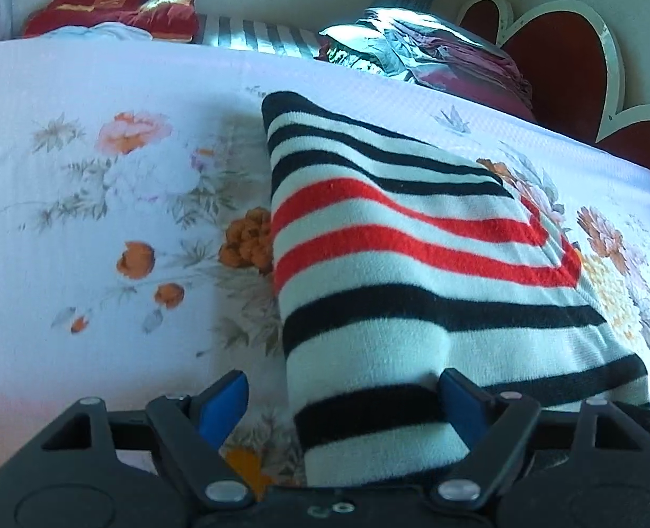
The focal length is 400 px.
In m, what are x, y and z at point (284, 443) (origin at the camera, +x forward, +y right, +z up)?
(0.154, -0.018, -0.075)

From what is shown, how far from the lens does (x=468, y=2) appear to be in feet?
5.015

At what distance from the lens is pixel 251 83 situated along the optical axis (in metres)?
0.362

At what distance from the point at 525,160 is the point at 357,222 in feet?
1.244

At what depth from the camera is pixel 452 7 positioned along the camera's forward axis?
155.6 centimetres

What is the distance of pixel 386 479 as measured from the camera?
0.376 feet

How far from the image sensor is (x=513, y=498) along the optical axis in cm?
5.2

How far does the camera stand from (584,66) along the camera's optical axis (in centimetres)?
100.3

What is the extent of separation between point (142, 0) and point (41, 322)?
4.975 feet

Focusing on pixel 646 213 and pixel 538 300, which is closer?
pixel 538 300

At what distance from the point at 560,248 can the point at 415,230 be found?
137mm

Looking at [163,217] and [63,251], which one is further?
[163,217]

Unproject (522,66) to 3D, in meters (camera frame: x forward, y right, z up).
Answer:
(1.278, 0.769, 0.797)

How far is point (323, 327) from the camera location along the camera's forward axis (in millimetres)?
153

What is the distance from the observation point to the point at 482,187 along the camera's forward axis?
26.6 centimetres

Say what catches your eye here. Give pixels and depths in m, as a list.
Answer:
- red cushion (142, 10): 1.028 m
- striped sweater (423, 265): 0.183 m
- red heart-shaped headboard (566, 58): 1.073 m
- floral bedsheet (62, 222): 0.193 m

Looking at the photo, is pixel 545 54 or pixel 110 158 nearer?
pixel 110 158

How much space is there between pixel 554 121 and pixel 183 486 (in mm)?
1480
